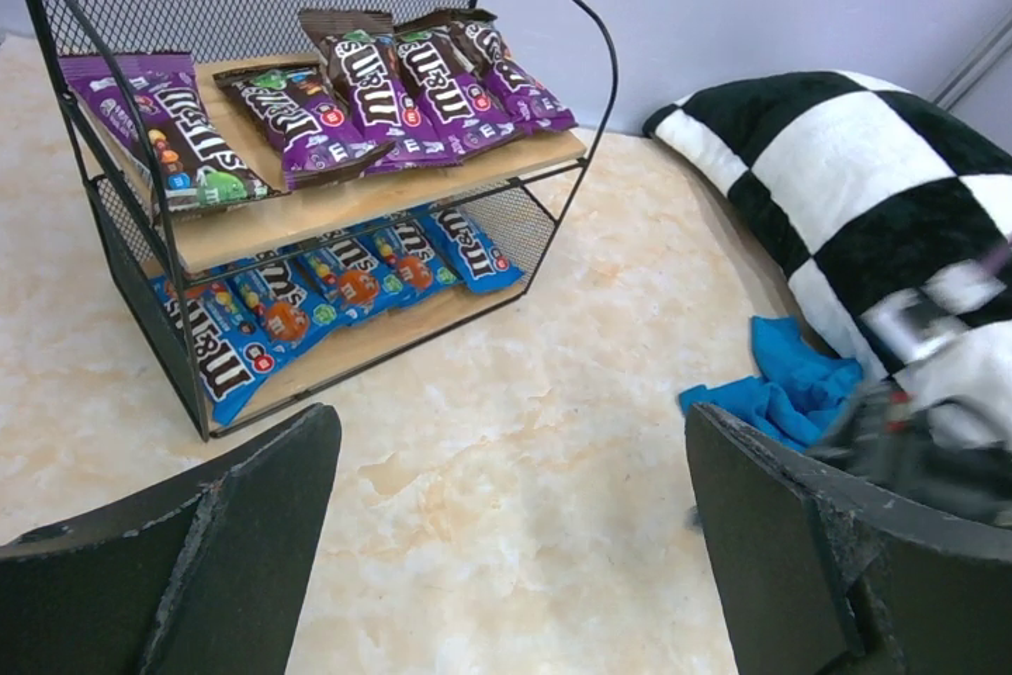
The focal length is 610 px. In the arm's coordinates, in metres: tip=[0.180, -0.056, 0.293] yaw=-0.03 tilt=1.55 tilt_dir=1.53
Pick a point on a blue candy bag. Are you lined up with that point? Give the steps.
Blue candy bag: at (482, 266)
Where the gripper would land if it went straight down: (372, 653)
Error right in the picture ~ 0.047 m
Error up in the picture ~ 0.301 m
Picture right, in the arm's axes = (cos(yaw), sin(yaw)) = (cos(-0.03), sin(-0.03)) = (1.000, -0.030)
Picture up, in the arm's axes = (-sin(yaw), cos(yaw)) = (0.030, 1.000)
Move = error right * picture right + error up * picture up = 0.047 * (1.000, -0.030) + 0.301 * (0.030, 1.000) = (0.056, 0.300) m
Target = tip + move = (0.180, -0.056) + (0.056, 0.300) = (0.236, 0.244) m
Length of the move = sqrt(0.056**2 + 0.300**2) = 0.305 m
Lined up (within 0.02 m)? 0.305 >= 0.02, so no
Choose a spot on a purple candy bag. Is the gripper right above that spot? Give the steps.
Purple candy bag: at (350, 35)
Where the gripper would land if it went straight down: (372, 653)
Error right in the picture ~ -0.083 m
Error up in the picture ~ 0.307 m
Picture right, in the arm's axes = (cos(yaw), sin(yaw)) = (cos(-0.03), sin(-0.03)) = (1.000, -0.030)
Picture up, in the arm's axes = (-sin(yaw), cos(yaw)) = (0.030, 1.000)
Move = error right * picture right + error up * picture up = -0.083 * (1.000, -0.030) + 0.307 * (0.030, 1.000) = (-0.074, 0.309) m
Target = tip + move = (0.180, -0.056) + (-0.074, 0.309) = (0.106, 0.253) m
Length of the move = sqrt((-0.074)**2 + 0.309**2) = 0.318 m
Lined up (within 0.02 m)? 0.318 >= 0.02, so no
